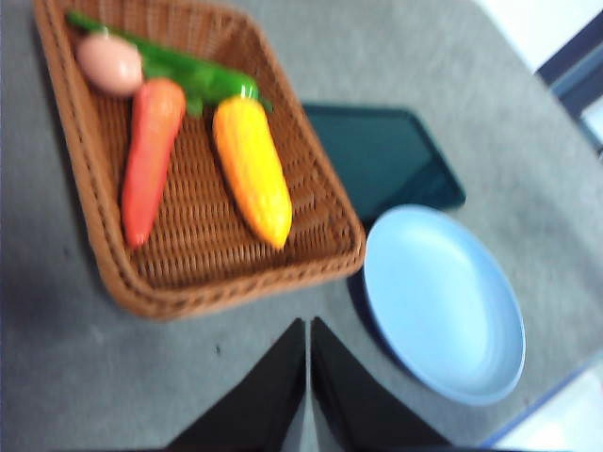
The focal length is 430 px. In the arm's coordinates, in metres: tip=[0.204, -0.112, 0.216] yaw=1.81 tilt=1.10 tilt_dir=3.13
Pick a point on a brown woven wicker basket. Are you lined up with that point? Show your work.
Brown woven wicker basket: pixel (235, 282)
Going straight down, the gripper lands: below the picture
Gap right in the picture ≈ 0.010 m
Gap up in the picture ≈ 0.092 m
Picture right, in the arm's axes = (cos(yaw), sin(yaw)) = (cos(1.81), sin(1.81)) = (-0.237, 0.972)
Picture up, in the arm's axes = (-sin(yaw), cos(yaw)) = (-0.972, -0.237)
Move = gap right * picture right + gap up * picture up = 0.010 * (-0.237, 0.972) + 0.092 * (-0.972, -0.237) = (-0.092, -0.012) m
Target = tip + move = (0.204, -0.112) + (-0.092, -0.012) = (0.112, -0.124) m
Length of the move = sqrt((-0.092)^2 + (-0.012)^2) = 0.093 m
Lined up (within 0.02 m)? 0.093 >= 0.02, so no
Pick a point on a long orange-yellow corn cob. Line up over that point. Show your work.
Long orange-yellow corn cob: pixel (252, 169)
Going straight down, the gripper lands: below the picture
Gap right in the picture ≈ 0.015 m
Gap up in the picture ≈ 0.202 m
Picture right, in the arm's axes = (cos(yaw), sin(yaw)) = (cos(1.81), sin(1.81)) = (-0.237, 0.972)
Picture up, in the arm's axes = (-sin(yaw), cos(yaw)) = (-0.972, -0.237)
Move = gap right * picture right + gap up * picture up = 0.015 * (-0.237, 0.972) + 0.202 * (-0.972, -0.237) = (-0.200, -0.033) m
Target = tip + move = (0.204, -0.112) + (-0.200, -0.033) = (0.004, -0.145) m
Length of the move = sqrt((-0.200)^2 + (-0.033)^2) = 0.203 m
Lined up before moving (within 0.02 m)? 0.203 >= 0.02, so no
